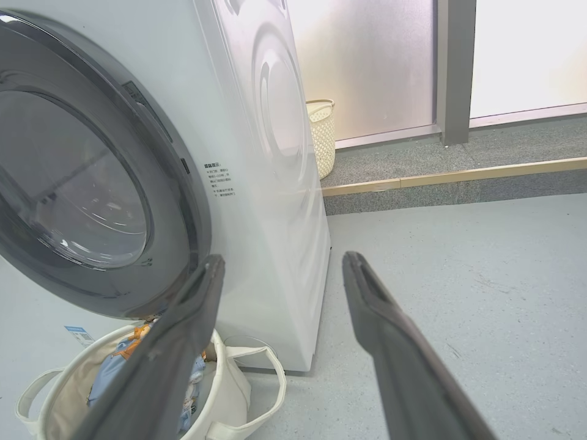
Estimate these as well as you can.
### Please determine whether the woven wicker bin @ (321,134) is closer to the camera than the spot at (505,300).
No.

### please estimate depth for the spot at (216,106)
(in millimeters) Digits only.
341

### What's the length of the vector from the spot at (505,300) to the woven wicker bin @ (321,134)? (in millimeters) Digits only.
713

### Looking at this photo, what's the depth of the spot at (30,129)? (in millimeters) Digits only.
437

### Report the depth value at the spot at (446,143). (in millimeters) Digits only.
1180

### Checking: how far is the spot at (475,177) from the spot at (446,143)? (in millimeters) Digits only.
254

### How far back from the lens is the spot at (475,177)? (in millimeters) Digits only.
980

